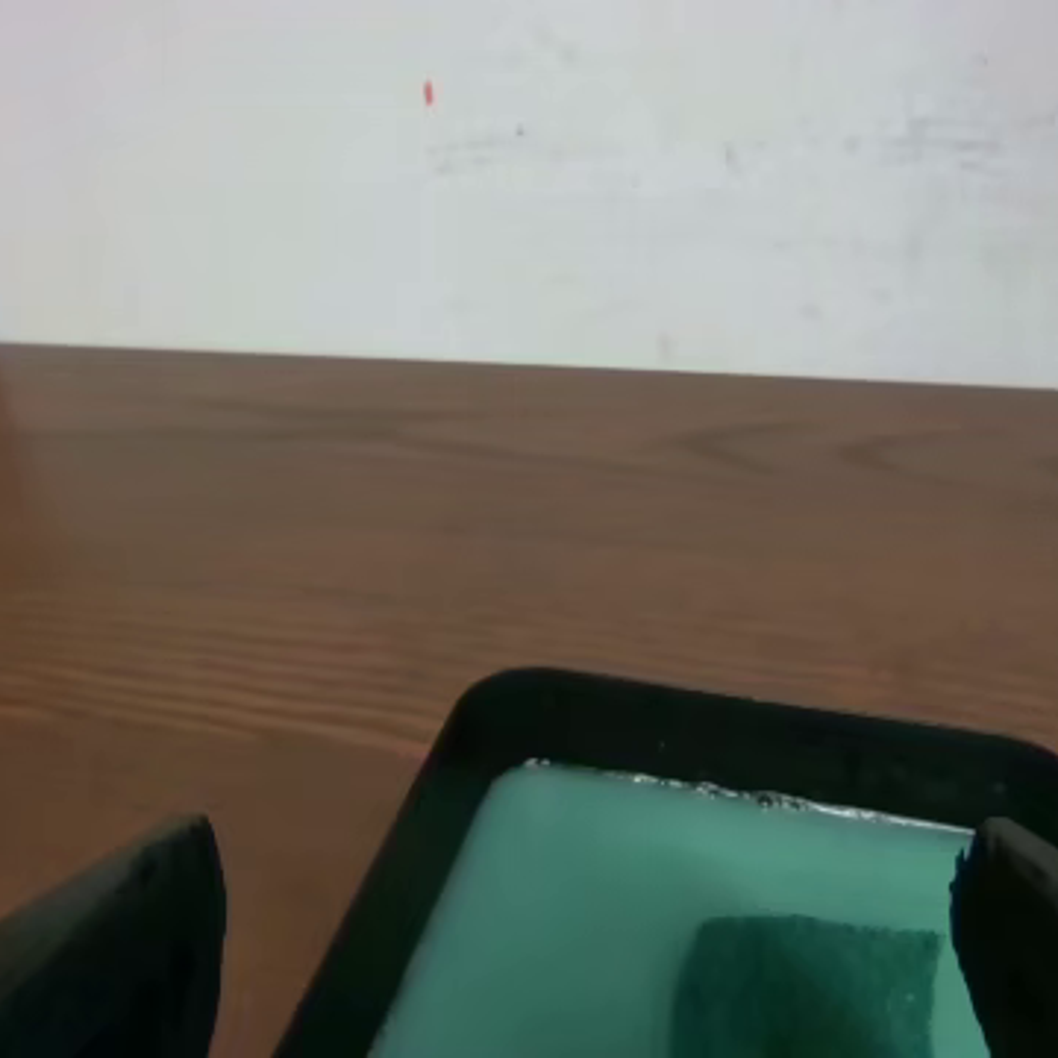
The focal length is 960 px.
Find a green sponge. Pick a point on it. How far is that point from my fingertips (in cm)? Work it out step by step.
Where the fingertips would meet: pixel (583, 868), depth ~ 9.5 cm
Green sponge: pixel (803, 985), depth ~ 22.9 cm
Forward = object depth - fingertip depth = 22.9 - 9.5 = 13.4 cm
Right of the fingertips ~ 5.2 cm
Down from the fingertips ~ 7.6 cm
Distance = sqrt(forward**2 + right**2 + down**2) = sqrt(13.4**2 + 5.2**2 + 7.6**2) = 16.3 cm
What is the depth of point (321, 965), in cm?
25.5
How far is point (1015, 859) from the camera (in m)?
0.084
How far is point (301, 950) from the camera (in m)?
0.269
